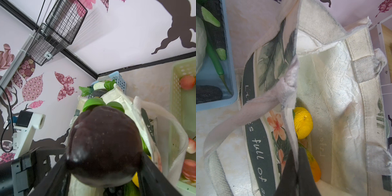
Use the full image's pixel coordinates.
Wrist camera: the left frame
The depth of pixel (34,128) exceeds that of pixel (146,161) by 17 cm.
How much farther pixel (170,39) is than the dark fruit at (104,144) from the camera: 32 cm.
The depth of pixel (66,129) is 75 cm.
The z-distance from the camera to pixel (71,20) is 50 cm.
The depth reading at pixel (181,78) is 34 cm.
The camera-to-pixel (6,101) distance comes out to 57 cm.
